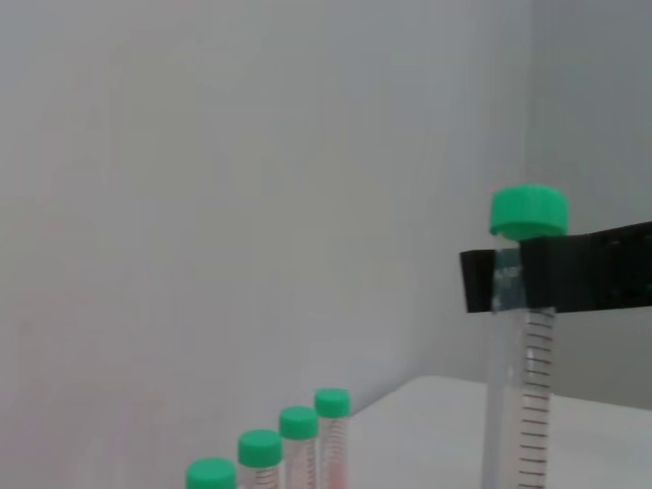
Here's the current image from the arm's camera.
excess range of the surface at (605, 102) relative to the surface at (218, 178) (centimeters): 45
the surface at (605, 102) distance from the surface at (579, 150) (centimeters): 8
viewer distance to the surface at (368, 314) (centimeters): 75
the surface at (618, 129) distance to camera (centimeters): 100
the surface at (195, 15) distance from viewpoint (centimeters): 53
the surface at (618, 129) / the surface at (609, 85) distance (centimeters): 7
